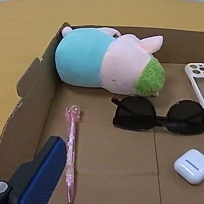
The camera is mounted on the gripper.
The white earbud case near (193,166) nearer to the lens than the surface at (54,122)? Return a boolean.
True
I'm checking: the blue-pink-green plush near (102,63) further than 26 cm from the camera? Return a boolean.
True
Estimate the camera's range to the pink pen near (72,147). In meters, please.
Depth: 0.319 m.
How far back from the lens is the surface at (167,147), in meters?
Estimated at 0.323 m.
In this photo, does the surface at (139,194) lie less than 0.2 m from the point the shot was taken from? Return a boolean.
False
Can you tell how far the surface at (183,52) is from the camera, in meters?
It's about 0.458 m away.
